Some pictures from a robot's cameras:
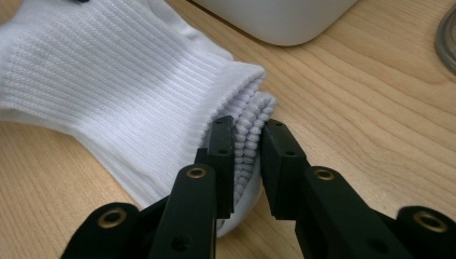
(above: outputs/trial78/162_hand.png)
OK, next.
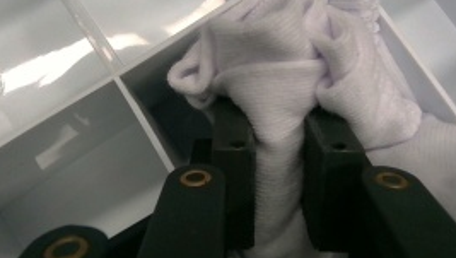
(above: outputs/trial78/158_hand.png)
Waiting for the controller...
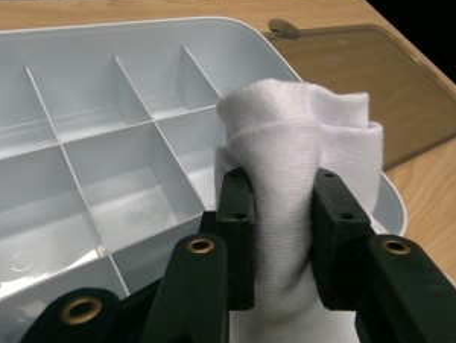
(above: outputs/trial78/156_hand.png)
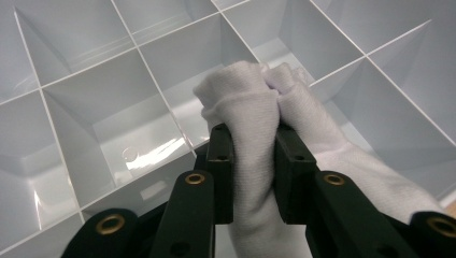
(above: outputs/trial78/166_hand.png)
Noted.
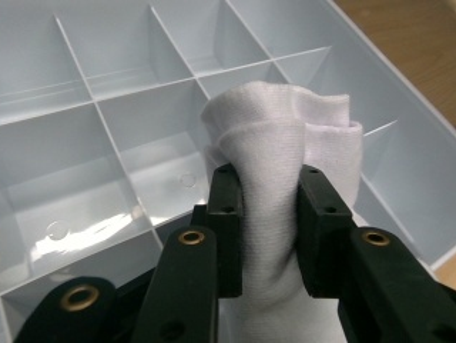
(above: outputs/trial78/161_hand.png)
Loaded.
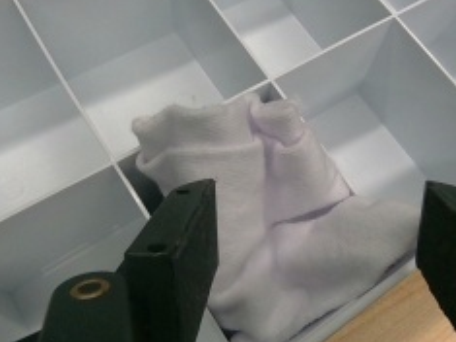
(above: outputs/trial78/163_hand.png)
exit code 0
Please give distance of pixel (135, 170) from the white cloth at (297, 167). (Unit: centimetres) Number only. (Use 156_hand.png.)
23.4
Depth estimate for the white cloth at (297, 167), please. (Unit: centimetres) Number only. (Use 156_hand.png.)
9.3
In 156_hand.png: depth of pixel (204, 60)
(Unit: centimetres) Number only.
34.4
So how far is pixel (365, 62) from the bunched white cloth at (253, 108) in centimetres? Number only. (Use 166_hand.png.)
18.9
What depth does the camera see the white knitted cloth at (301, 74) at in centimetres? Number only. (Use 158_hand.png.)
9.1
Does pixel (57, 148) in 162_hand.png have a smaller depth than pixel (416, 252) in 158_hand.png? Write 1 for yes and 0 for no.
0
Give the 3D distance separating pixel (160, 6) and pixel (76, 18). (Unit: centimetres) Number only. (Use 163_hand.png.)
4.9
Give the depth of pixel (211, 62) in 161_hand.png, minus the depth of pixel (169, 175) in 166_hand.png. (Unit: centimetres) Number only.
15.2
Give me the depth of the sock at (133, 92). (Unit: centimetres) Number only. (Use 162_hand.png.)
11.4
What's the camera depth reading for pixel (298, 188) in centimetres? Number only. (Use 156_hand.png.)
9.2
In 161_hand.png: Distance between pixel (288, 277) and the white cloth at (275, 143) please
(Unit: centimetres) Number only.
4.3
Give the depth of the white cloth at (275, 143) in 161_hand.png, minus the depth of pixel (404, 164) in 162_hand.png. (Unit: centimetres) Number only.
-2.1
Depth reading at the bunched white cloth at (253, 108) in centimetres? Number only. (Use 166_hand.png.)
9.3
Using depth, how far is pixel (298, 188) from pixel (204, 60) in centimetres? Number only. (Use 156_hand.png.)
28.2
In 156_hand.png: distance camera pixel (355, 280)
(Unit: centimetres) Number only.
7.7
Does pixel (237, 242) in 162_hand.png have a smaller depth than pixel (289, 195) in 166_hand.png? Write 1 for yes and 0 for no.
0
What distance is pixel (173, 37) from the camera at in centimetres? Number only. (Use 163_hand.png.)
28.5
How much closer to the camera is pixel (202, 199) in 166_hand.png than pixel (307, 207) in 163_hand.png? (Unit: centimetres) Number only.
11.5
